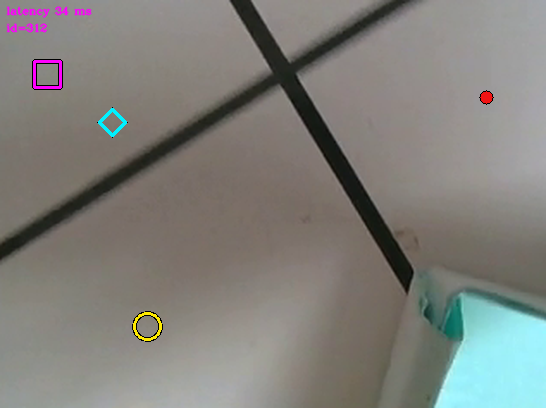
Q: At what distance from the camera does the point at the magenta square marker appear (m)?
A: ~0.156 m
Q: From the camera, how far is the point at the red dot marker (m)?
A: ~0.139 m
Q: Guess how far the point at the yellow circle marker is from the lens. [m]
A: ~0.156 m
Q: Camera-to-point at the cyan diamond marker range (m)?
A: ~0.154 m
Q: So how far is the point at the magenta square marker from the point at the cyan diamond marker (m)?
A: ~0.018 m
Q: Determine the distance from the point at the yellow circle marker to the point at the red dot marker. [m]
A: ~0.089 m
